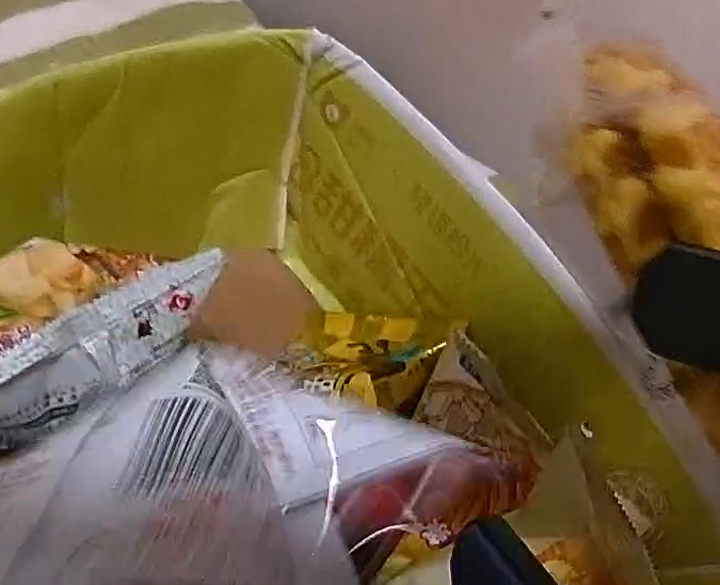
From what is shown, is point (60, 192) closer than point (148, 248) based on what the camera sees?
Yes

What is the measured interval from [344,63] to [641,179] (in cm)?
19.6

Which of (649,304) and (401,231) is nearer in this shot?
(649,304)

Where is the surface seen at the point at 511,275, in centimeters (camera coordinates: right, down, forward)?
(6.0, -0.7, 25.2)

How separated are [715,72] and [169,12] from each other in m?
0.636

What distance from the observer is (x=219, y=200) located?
1.031 feet

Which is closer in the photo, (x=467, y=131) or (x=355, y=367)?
(x=355, y=367)

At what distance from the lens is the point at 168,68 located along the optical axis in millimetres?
247

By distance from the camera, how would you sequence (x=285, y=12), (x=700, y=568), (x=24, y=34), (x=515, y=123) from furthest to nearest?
(x=285, y=12)
(x=515, y=123)
(x=24, y=34)
(x=700, y=568)

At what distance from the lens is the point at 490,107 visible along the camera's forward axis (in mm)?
818

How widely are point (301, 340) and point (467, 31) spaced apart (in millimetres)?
609

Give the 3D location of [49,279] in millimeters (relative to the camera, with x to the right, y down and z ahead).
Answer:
(-104, -5, 204)

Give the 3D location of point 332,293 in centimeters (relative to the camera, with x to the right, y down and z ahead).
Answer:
(-1.4, 0.0, 33.2)

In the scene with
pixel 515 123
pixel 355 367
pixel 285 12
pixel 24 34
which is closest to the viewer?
pixel 355 367

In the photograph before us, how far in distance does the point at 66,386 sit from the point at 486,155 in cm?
73.7

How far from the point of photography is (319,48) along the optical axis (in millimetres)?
276

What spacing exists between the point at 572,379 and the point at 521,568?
16.3 centimetres

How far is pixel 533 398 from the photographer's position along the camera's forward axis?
0.859ft

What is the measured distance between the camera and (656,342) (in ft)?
0.318

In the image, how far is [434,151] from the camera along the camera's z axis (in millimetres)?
260

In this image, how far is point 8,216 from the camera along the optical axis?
0.225 m

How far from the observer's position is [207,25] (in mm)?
748

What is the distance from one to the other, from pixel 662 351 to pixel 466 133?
2.620 ft
